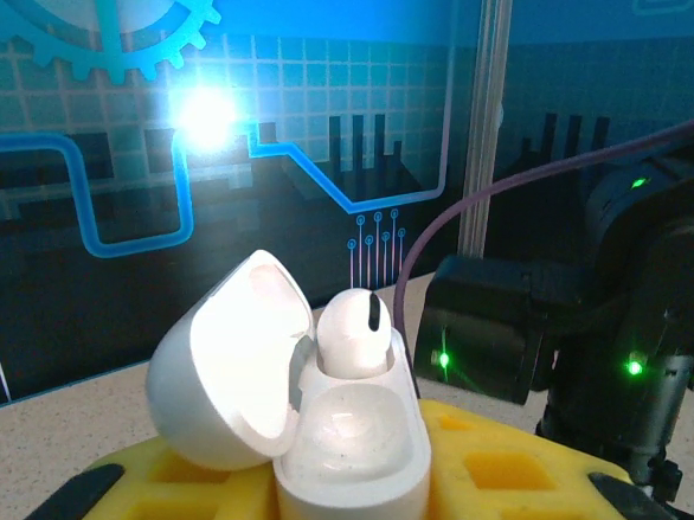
Q: Distance from camera to the white charging case at (354, 461): does it exceed 14 cm?
A: nope
Q: Could you check if the lid at (224, 365) is closer to the camera than 4 cm?
A: nope
Q: Could you estimate how far the surface at (473, 216) is from the camera? Measure in cm.
A: 90.0 cm
Q: How far off is the surface at (211, 206) from whoever took this picture? Measure in cm.
A: 62.3 cm
